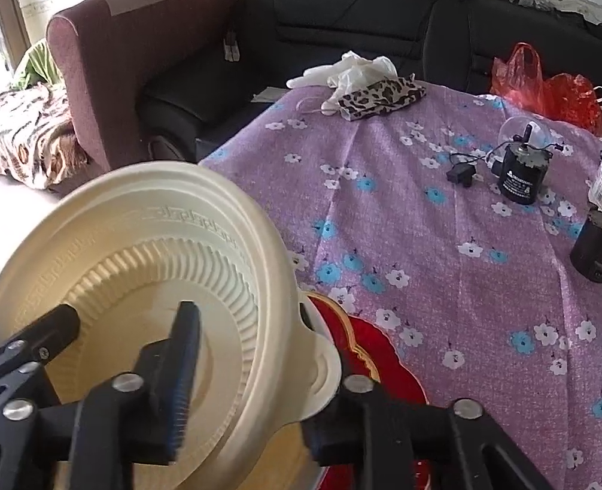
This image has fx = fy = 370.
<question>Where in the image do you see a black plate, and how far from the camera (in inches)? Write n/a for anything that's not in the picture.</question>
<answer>n/a</answer>
<question>Locate a leopard cloth and estimate the distance from the camera (inches). Write n/a for anything that's not in the picture.</question>
<answer>[382, 97], 21.0 inches</answer>
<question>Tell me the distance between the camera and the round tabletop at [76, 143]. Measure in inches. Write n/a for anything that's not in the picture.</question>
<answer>n/a</answer>
<question>Locate the red gold-edged plate with one point. Write n/a for anything that's not in the picture.</question>
<answer>[375, 342]</answer>
<question>At which pixel can you see the purple flowered cloth, and how far away, in inches? Write n/a for anything that's not in the picture.</question>
<answer>[483, 283], 12.3 inches</answer>
